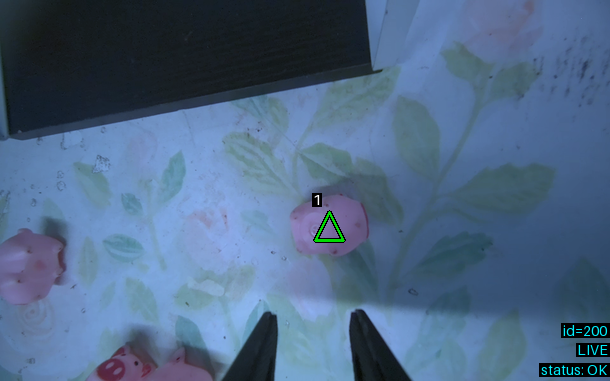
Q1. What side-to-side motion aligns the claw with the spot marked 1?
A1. right: 0.011 m

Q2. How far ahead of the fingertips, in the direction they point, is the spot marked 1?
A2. 0.032 m

